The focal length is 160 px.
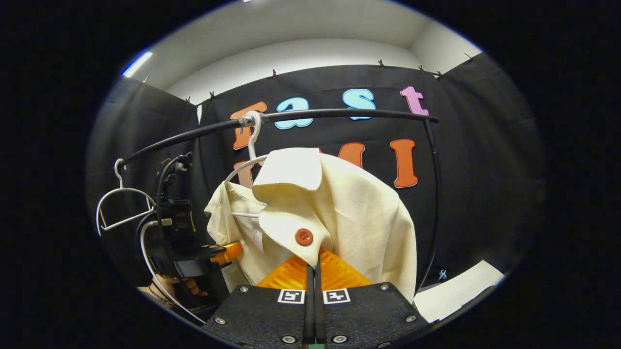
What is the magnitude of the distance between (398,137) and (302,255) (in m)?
0.953

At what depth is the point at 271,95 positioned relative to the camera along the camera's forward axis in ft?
3.058

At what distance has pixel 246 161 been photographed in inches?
37.51

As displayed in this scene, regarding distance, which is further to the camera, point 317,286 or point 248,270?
point 248,270

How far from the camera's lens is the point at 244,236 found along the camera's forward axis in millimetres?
296

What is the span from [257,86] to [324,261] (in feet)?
4.273

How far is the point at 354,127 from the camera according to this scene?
0.844m

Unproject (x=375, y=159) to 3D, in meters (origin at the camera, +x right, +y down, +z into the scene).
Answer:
(0.374, -0.124, 0.842)

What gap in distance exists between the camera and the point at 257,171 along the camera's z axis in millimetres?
945

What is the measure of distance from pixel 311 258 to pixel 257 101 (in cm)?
116.6

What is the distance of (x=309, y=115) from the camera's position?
0.258 meters

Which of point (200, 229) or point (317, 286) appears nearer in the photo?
point (317, 286)

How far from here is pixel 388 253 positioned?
0.138 meters

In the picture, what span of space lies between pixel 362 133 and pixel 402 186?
43.9 centimetres

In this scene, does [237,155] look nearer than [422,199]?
No

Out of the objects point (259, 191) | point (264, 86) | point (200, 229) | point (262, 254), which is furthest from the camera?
point (264, 86)

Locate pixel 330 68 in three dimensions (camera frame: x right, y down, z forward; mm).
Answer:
(137, -931, 865)

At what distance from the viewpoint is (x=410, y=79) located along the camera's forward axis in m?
0.762

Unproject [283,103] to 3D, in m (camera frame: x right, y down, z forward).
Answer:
(-0.189, -0.567, 0.913)

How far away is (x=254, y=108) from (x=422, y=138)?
116.7cm

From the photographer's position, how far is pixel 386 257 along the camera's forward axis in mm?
139

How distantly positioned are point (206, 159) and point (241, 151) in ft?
1.130

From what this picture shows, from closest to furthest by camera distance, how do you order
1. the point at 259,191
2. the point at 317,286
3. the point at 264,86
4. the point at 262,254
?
the point at 317,286
the point at 259,191
the point at 262,254
the point at 264,86
